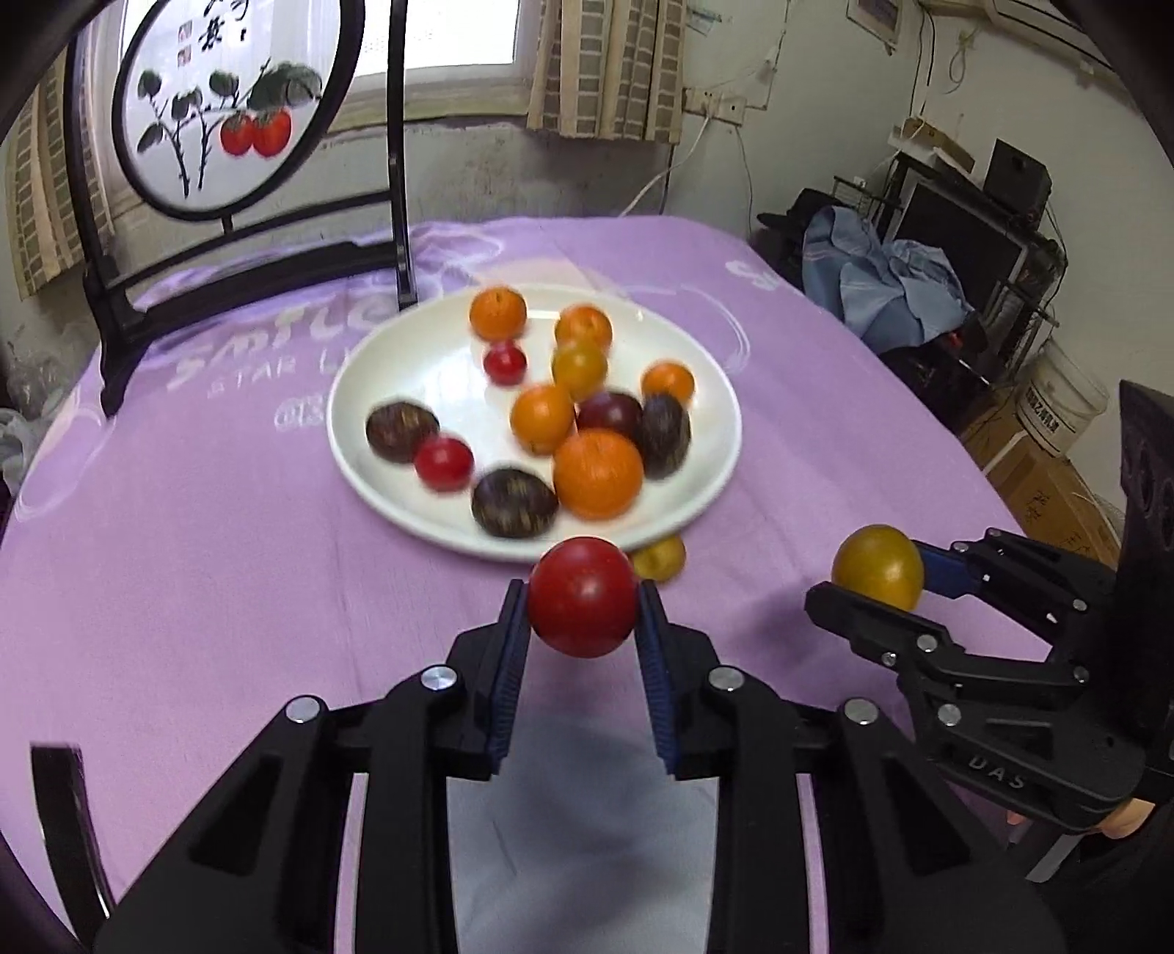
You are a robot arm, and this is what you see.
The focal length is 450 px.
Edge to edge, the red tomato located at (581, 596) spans 1.1 inches.
